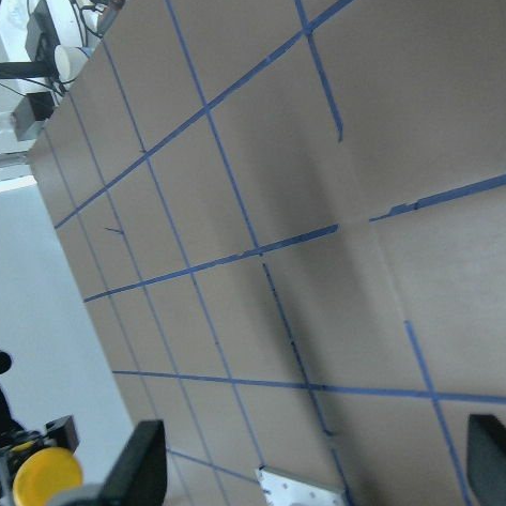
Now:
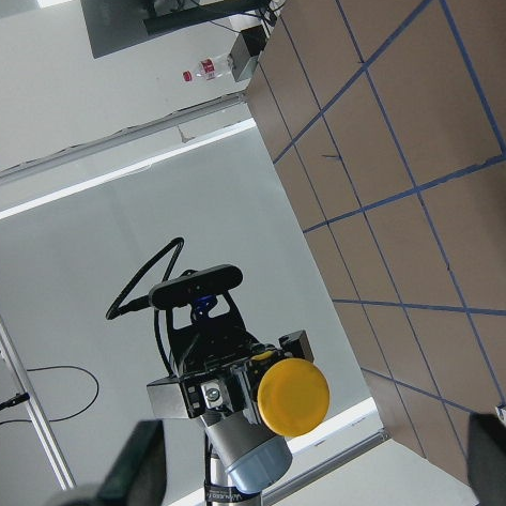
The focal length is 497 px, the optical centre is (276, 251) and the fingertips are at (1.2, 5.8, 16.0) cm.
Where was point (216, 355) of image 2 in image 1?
out of view
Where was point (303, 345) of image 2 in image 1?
[68, 431]
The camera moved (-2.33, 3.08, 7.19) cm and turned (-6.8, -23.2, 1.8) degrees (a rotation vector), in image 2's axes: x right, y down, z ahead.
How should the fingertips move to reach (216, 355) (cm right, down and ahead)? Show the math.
In image 1: out of view, so can't triangulate
Depth ~ 41.0 cm
Right of the camera = (x - centre x) * depth / focal length = (216 - 276) * 41.0 / 497 = -4.9 cm
Down from the camera = (y - centre y) * depth / focal length = (355 - 251) * 41.0 / 497 = 8.6 cm
From the fingertips = (right, down, depth) - fingertips = (-4.9, 8.6, 41.0) - (1.2, 5.8, 16.0) = (-6.1, 2.8, 25.0) cm
Between the fingers? no
